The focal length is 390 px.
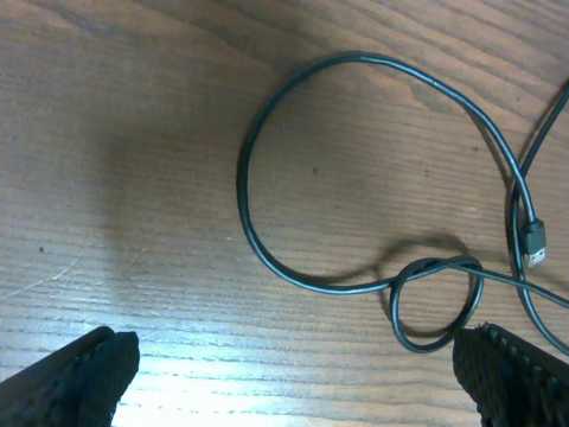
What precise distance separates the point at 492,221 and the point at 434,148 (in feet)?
0.195

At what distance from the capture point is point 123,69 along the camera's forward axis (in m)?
0.173

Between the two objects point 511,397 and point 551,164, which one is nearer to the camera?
point 511,397

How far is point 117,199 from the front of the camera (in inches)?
6.77

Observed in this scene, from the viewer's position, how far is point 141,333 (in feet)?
0.572

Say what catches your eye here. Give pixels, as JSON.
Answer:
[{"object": "black cable", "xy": [241, 189]}]

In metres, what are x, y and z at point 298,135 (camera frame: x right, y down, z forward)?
(0.007, -0.039, 0.196)

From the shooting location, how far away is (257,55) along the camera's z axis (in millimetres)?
190

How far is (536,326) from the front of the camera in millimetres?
235

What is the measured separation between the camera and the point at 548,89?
243 millimetres

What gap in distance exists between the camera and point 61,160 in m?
0.166

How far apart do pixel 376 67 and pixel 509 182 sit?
0.111m

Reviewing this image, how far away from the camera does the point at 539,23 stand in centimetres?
24.2

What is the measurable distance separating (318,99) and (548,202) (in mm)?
168

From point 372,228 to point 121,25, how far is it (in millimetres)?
155

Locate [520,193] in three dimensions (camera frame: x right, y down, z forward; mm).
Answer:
(143, -12, 227)

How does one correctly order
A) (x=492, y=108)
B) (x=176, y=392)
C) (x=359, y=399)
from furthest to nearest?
1. (x=492, y=108)
2. (x=359, y=399)
3. (x=176, y=392)

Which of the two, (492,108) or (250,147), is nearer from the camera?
(250,147)
